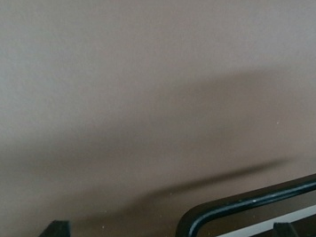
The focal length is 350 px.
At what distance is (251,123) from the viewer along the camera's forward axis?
35.8cm

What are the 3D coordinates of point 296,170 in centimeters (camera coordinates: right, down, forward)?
(15.8, 6.0, 38.1)

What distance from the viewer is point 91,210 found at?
0.31m

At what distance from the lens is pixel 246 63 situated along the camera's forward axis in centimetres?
35.3

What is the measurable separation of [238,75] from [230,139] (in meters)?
0.07

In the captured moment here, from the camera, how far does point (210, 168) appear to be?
0.34 meters

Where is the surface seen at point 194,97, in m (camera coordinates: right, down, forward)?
(0.036, -0.021, 0.335)

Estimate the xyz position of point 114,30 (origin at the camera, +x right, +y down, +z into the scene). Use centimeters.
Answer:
(-3.8, -7.8, 30.8)

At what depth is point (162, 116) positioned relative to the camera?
32.5cm

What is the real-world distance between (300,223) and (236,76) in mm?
160

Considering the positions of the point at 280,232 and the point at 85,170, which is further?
the point at 85,170

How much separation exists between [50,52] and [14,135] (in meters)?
0.07

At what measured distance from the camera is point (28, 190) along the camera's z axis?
0.947 feet

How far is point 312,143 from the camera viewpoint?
15.25 inches

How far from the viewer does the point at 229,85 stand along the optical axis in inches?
13.66

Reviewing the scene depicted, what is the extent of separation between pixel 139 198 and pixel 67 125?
0.304 ft

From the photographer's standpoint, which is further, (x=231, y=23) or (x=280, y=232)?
(x=231, y=23)

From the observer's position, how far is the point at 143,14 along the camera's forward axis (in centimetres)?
31.5

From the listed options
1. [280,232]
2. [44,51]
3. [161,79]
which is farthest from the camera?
[161,79]

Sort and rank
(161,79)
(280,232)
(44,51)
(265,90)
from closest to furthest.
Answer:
(280,232)
(44,51)
(161,79)
(265,90)

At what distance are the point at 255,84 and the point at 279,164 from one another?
9.3 cm

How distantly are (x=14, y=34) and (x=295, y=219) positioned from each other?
0.26 meters

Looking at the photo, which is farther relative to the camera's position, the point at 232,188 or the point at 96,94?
the point at 232,188
